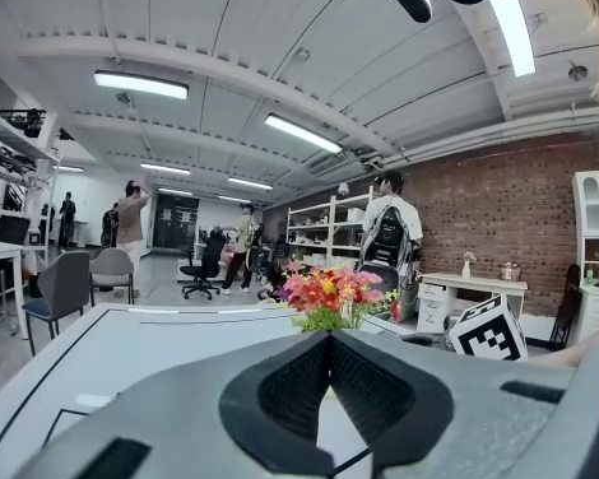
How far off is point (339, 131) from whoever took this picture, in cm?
Roughly 301.0 cm
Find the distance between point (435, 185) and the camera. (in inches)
Roughly 100.0 in
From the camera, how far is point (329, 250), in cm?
Roughly 373.9 cm
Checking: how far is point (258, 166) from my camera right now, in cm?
Roughly 486.6 cm
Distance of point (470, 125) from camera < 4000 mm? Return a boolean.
True
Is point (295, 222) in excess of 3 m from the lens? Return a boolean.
True
